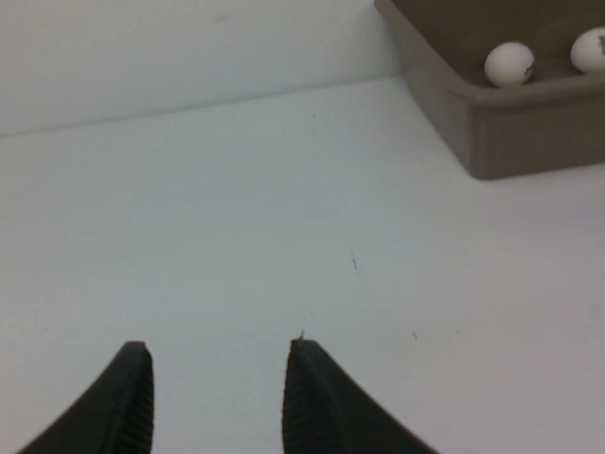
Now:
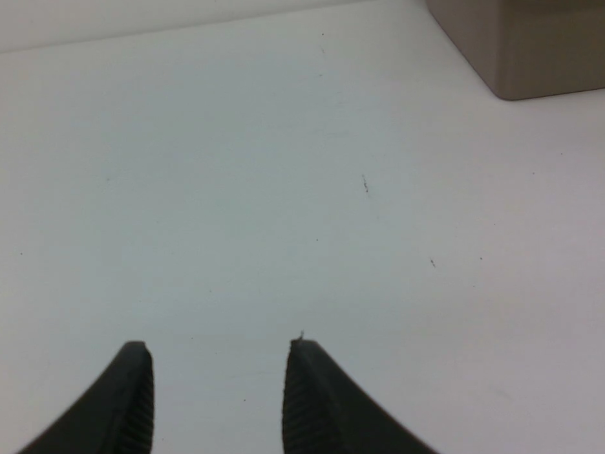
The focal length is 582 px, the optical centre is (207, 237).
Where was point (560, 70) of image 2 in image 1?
[527, 155]
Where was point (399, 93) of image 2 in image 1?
[385, 173]
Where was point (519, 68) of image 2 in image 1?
[489, 155]
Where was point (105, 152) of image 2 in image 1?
[120, 232]
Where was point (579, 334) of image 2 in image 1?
[545, 405]
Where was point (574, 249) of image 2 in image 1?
[541, 324]
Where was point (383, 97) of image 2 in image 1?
[370, 177]
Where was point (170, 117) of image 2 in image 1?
[178, 197]
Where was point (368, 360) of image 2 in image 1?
hidden
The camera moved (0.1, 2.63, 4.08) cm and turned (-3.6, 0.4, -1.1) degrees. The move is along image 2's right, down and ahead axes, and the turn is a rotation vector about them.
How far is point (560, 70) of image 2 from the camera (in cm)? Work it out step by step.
Match in image 1: (527, 155)
Lens distortion: small
Without the rotation = (527, 155) rotated by (3.6, -0.4, 1.1) degrees = (527, 124)
Disparity in y = 124 − 70 = 54 px
Pixels from centre = 124 − 237 = -113 px
Depth = (focal length × move down − pixels from centre × move ahead) ÷ disparity = (582 × 2.63 − (-113) × 4.08) ÷ 54 = (1530.66 − (-461.04)) ÷ 54 = 1991.7 ÷ 54 = 36.9 cm
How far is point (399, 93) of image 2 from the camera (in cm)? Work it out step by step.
Match in image 1: (385, 173)
Lens distortion: small
Without the rotation = (385, 173) rotated by (3.6, -0.4, 1.1) degrees = (384, 139)
Disparity in y = 139 − 93 = 46 px
Pixels from centre = 139 − 237 = -98 px
Depth = (focal length × move down − pixels from centre × move ahead) ÷ disparity = (582 × 2.63 − (-98) × 4.08) ÷ 46 = (1530.66 − (-399.84)) ÷ 46 = 1930.5 ÷ 46 = 42.0 cm
